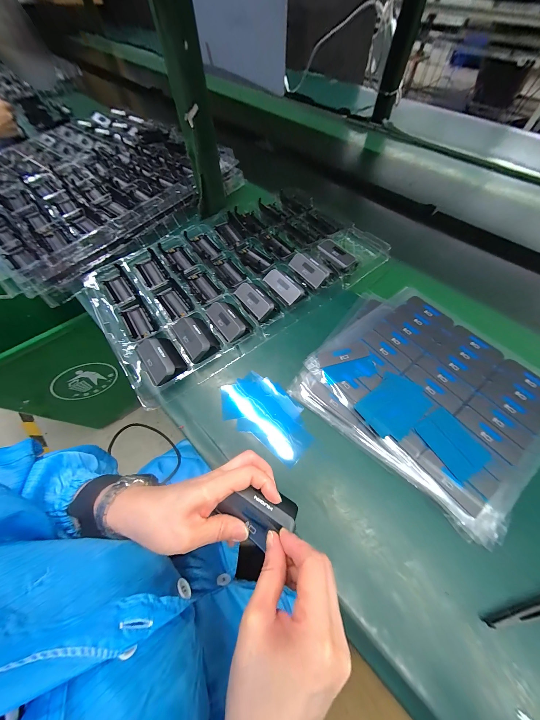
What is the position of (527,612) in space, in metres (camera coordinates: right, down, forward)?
(0.241, 0.237, 0.219)

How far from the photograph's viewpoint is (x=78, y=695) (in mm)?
133

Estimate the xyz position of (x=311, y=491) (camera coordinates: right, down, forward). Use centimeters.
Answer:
(5.0, 16.1, 28.5)

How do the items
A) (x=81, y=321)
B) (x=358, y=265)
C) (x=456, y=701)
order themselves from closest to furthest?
(x=456, y=701), (x=358, y=265), (x=81, y=321)

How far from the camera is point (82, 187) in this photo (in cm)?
50.5

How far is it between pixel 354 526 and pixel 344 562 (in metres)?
0.04

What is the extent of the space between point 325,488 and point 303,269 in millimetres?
342

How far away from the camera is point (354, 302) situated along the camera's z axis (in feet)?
1.31

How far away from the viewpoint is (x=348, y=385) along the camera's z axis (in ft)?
1.03

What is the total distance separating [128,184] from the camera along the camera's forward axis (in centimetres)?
50.9

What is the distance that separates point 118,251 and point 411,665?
687mm

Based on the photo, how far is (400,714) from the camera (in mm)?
331

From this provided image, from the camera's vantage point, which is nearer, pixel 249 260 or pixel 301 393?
pixel 301 393

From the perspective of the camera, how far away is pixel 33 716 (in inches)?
4.56

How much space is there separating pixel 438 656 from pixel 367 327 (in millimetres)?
354

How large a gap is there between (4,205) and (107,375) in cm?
50.3

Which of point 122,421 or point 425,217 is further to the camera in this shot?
point 122,421

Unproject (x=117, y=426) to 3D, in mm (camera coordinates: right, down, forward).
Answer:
(-705, 307, 1075)

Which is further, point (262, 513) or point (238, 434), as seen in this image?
point (238, 434)

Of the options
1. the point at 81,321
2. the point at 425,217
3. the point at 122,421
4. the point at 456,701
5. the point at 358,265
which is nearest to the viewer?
the point at 456,701

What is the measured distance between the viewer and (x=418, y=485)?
26.6 cm

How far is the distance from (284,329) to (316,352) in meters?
0.07

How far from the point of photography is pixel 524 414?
0.29 meters
